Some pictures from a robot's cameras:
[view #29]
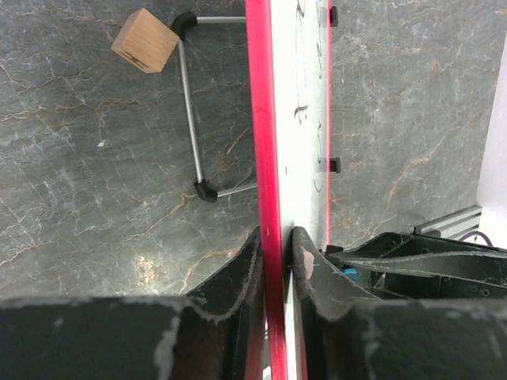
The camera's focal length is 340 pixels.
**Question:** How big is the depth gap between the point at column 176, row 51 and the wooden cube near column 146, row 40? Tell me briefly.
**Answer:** Roughly 4.1 cm farther from the camera.

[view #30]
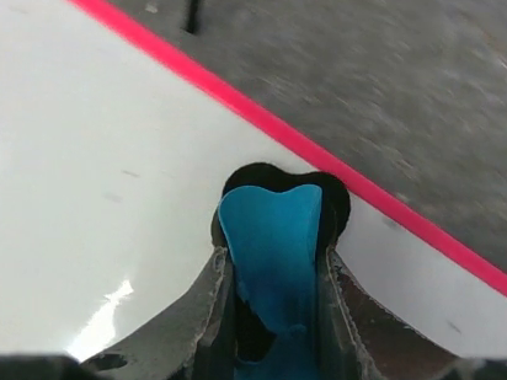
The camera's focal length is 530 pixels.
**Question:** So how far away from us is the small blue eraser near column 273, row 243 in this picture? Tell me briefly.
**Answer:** It's about 13.4 cm away.

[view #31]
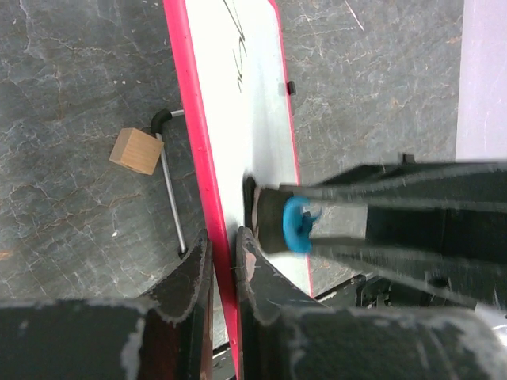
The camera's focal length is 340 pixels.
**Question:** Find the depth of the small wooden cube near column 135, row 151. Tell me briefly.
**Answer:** That's 26.9 cm.

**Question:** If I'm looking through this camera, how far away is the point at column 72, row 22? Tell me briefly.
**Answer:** I'd say 25.5 cm.

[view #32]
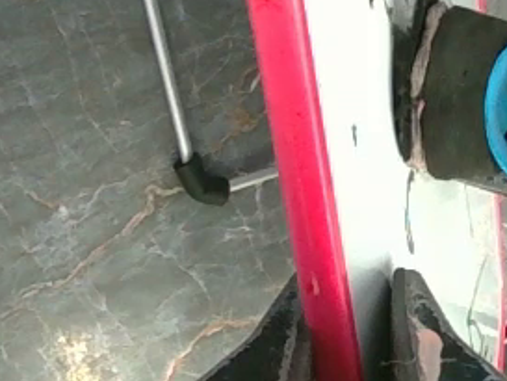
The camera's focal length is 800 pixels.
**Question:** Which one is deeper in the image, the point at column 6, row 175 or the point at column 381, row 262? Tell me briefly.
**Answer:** The point at column 6, row 175 lies farther out.

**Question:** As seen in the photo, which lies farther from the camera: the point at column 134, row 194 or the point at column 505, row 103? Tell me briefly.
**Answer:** The farther one is the point at column 134, row 194.

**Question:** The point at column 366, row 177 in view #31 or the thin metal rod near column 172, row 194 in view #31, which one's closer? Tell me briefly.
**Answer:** The point at column 366, row 177 in view #31 sits closer.

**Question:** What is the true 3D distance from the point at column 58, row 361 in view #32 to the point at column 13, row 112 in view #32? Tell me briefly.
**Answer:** That's roughly 9.5 cm.

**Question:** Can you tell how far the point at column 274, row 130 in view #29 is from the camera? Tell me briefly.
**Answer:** The point at column 274, row 130 in view #29 sits about 10.2 cm away.

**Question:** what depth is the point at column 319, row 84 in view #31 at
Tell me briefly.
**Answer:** About 44.8 cm.

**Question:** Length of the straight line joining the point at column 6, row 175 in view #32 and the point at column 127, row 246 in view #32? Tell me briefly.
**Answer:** About 5.3 cm, straight-line.

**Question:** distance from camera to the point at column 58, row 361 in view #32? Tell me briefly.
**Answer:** I'd say 31.2 cm.

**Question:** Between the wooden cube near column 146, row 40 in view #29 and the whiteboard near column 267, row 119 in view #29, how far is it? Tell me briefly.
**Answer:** Somewhere around 17.8 cm.

